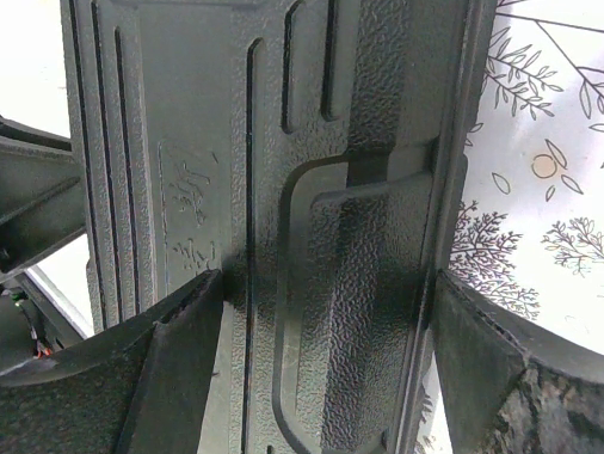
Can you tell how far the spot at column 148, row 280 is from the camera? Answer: 6.9 inches
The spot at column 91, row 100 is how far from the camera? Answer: 6.6 inches
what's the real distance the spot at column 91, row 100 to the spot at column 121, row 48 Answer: 1.1 inches
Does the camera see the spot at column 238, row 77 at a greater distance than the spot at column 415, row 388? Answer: no
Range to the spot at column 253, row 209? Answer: 5.1 inches
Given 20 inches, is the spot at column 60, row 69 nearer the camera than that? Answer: yes
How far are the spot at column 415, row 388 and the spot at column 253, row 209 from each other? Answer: 3.1 inches
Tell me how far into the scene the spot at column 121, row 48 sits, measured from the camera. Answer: 5.8 inches
